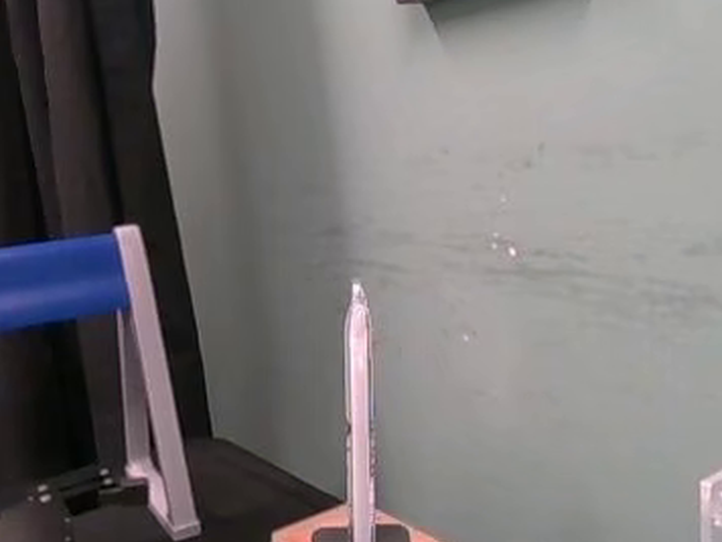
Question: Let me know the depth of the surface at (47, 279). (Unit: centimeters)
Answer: 67.4

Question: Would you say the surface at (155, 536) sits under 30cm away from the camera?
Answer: no

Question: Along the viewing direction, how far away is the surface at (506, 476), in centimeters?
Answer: 97.2

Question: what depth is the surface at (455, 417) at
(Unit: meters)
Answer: 1.028

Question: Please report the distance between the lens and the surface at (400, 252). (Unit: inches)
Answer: 41.5

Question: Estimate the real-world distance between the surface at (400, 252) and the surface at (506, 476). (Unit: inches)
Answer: 12.1

